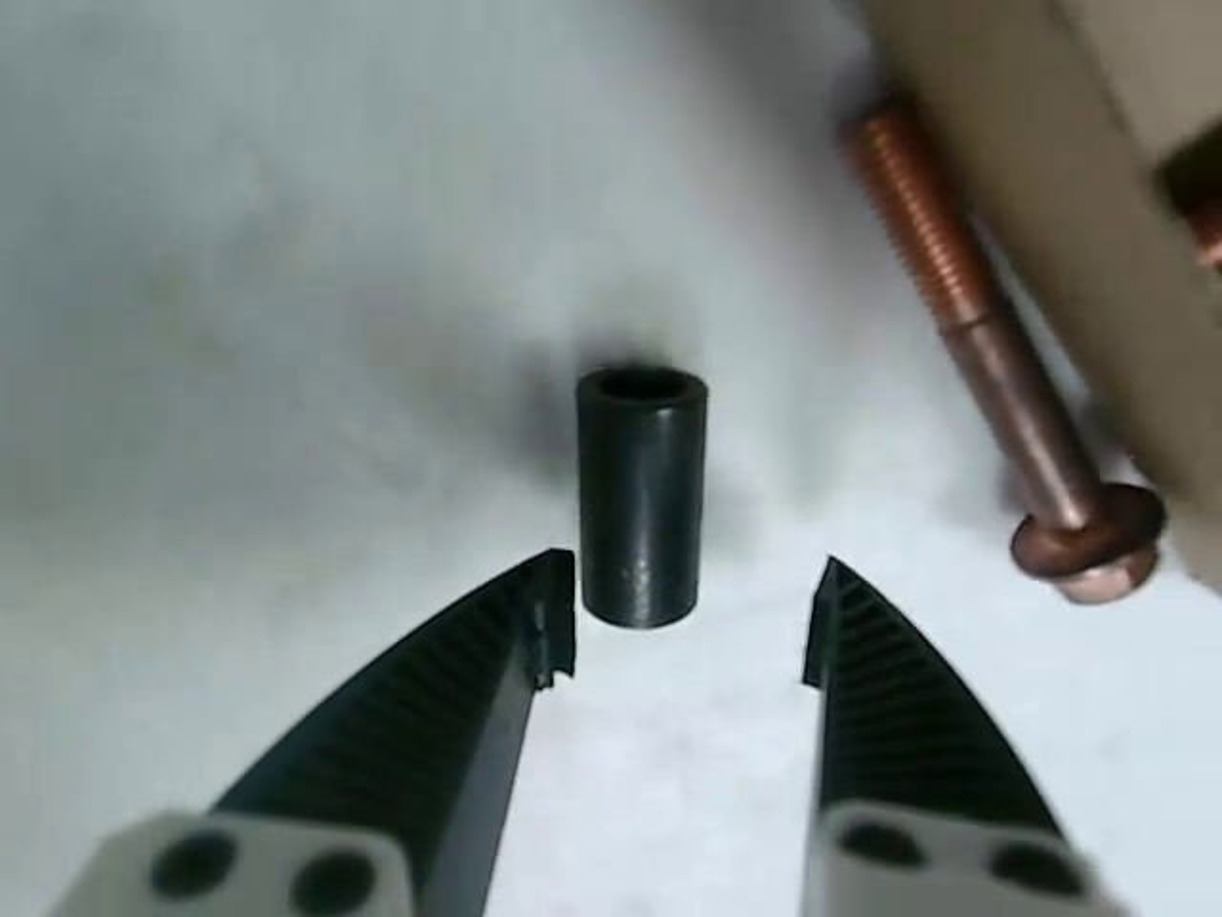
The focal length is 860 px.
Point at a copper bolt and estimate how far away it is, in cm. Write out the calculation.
Pixel: (1089, 535)
Endpoints: (854, 162), (1127, 593)
Apparent size = √((1127 − 854)² + (593 − 162)²) = 510 px
Real size ≈ 7.0 cm
Distance = focal length × real size ÷ apparent size = 860 × 7.0 ÷ 510 = 11.8 cm
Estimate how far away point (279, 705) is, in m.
0.145
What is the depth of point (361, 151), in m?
0.109
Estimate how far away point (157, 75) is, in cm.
10.6
